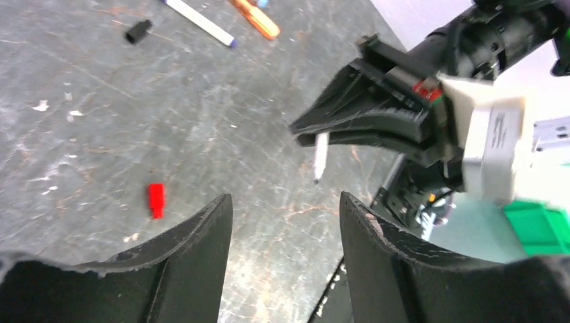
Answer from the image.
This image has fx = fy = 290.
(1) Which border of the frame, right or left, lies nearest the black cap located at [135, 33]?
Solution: Left.
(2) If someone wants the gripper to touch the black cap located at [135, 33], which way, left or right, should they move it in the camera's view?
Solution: Left.
